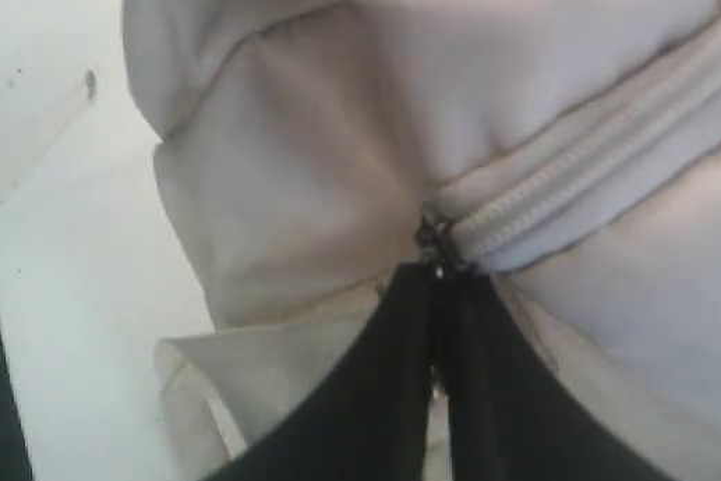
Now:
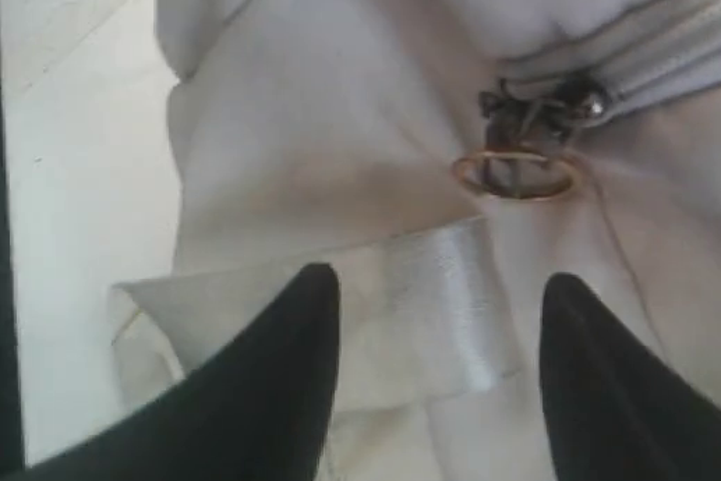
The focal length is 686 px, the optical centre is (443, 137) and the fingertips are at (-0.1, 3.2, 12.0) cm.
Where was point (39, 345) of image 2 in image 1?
[57, 441]
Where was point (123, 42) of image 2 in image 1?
[88, 146]
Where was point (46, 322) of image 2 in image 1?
[64, 417]
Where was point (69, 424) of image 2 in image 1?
out of view
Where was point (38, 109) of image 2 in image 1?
[16, 221]
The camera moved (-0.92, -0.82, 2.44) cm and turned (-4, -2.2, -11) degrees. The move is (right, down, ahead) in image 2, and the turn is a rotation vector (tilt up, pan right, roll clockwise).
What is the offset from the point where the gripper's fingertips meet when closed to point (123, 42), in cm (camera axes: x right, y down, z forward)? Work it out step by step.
Same point in image 1: (88, 146)
Lens distortion: small
Without the rotation = (88, 146) rotated by (4, 2.2, 11) degrees = (128, 34)
Disparity in y = 34 − 42 = -8 px, too small to triangulate
Estimated depth ≈ 31.7 cm
Right of the camera ≈ -14.6 cm
Down from the camera ≈ -4.4 cm
From the fingertips = (right, down, depth) − fingertips = (-14.6, -4.4, 31.7) − (-0.1, 3.2, 12.0) = (-14.5, -7.6, 19.7) cm
Would the fingertips close on that exact spot? no
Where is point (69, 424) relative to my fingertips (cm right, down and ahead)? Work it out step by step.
Same point in image 1: out of view, so can't triangulate
Estimated depth ≈ 27.7 cm
Right of the camera ≈ -14.9 cm
Down from the camera ≈ 11.5 cm
From the fingertips = (right, down, depth) − fingertips = (-14.9, 11.5, 27.7) − (-0.1, 3.2, 12.0) = (-14.8, 8.3, 15.7) cm
Would the fingertips close on that exact spot? no
